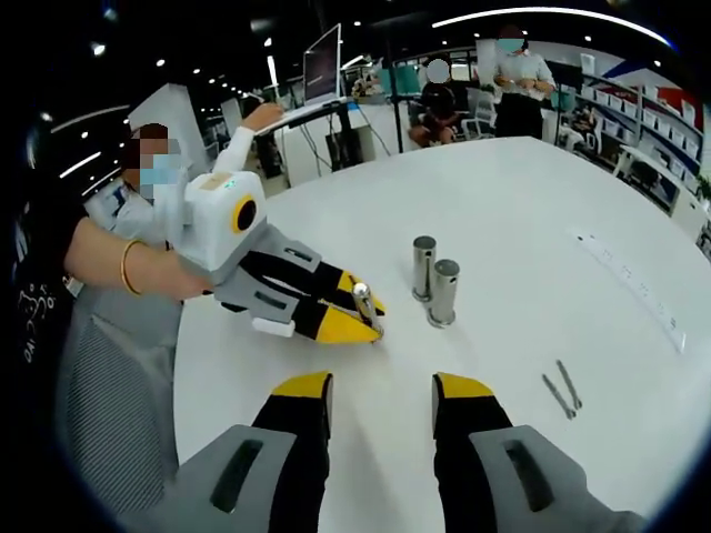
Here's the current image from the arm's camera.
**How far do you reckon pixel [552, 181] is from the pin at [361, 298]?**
53.0 centimeters

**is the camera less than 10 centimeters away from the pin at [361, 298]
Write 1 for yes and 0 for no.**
0

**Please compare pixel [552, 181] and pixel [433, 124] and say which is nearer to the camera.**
Pixel [552, 181]

